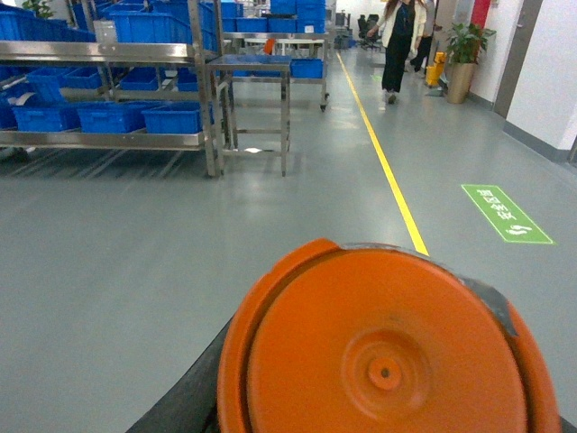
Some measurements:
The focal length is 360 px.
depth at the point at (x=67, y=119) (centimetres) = 251.6
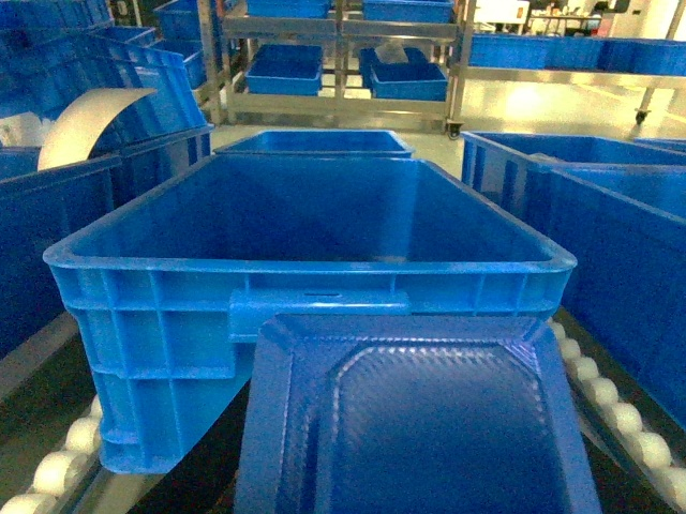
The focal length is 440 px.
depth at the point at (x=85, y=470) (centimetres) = 32.1
